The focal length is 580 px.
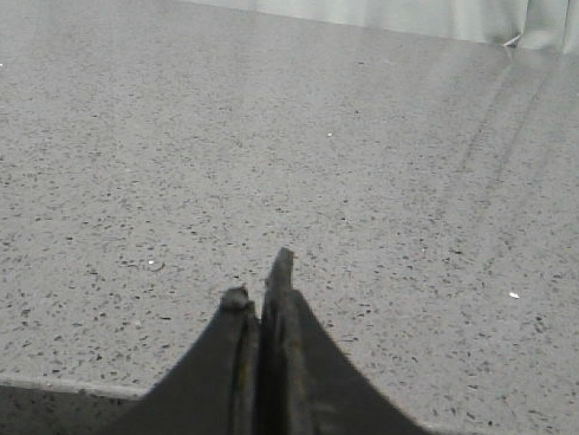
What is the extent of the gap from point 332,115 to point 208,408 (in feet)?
1.250

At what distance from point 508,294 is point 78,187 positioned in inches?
8.36

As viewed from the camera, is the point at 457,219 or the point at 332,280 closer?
the point at 332,280

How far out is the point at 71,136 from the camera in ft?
1.118

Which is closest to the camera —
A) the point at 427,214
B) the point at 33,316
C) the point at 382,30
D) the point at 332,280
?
the point at 33,316

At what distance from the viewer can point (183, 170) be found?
0.324 m

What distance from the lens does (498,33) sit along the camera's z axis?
2.486 ft

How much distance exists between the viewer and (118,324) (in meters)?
0.211

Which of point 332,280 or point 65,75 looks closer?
point 332,280

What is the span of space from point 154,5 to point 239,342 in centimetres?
67.6

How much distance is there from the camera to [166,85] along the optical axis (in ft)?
1.455

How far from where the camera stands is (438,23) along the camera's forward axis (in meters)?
0.753

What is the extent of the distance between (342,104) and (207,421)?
0.413 meters

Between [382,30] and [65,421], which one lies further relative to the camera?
[382,30]

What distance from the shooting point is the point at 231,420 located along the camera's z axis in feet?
0.236

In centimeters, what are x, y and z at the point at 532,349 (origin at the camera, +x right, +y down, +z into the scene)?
(9.5, 5.1, 23.4)

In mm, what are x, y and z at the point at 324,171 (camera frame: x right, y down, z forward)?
(21, -27, 348)

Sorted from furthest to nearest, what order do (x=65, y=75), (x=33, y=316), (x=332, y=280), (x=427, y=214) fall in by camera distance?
(x=65, y=75) → (x=427, y=214) → (x=332, y=280) → (x=33, y=316)

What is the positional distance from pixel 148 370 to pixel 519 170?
11.56 inches

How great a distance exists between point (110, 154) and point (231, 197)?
0.080 metres

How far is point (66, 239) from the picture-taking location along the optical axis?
9.89 inches

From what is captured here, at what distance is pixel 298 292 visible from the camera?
0.116m

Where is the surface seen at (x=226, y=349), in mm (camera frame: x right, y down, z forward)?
(-10, 20, 91)
